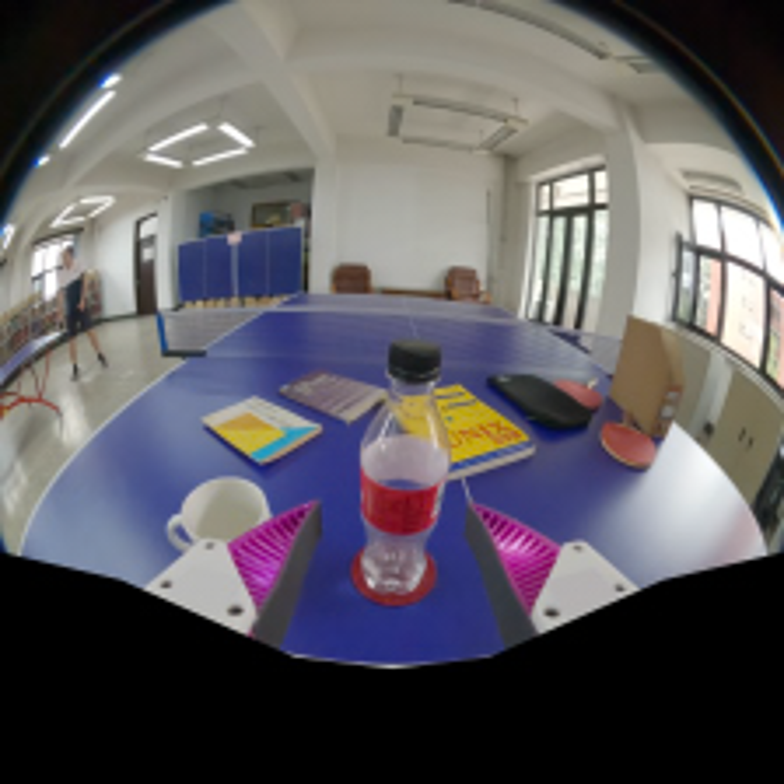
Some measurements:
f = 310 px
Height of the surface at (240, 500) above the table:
68 millimetres.
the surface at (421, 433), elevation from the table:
200 millimetres.
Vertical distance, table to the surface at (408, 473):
178 millimetres.
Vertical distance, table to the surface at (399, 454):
188 millimetres.
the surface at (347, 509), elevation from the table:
0 millimetres.
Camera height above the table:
297 millimetres.
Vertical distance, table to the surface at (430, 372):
236 millimetres.
